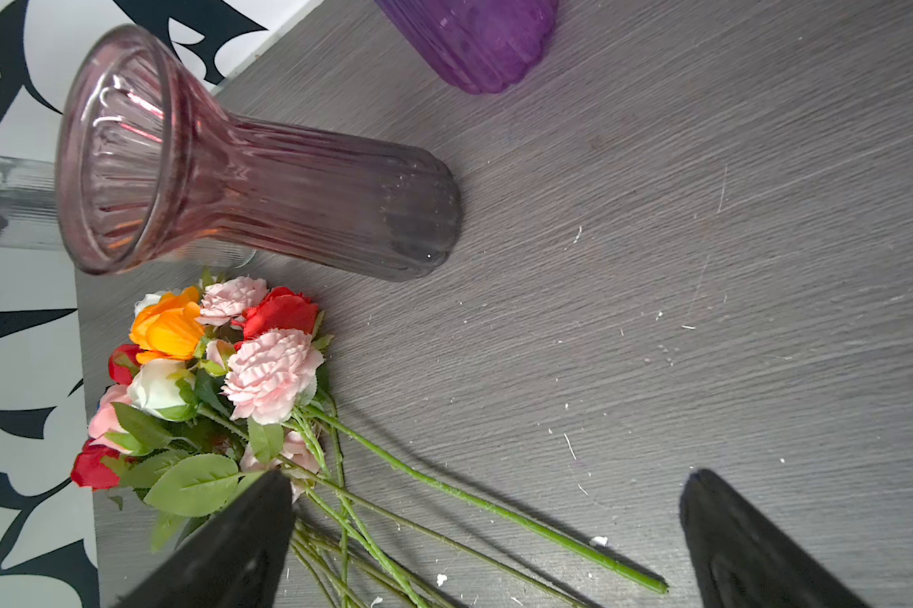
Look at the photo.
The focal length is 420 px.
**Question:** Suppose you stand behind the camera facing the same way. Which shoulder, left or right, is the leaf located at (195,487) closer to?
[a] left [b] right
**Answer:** [a]

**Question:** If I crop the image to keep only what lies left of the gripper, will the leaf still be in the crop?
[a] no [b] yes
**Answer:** [b]

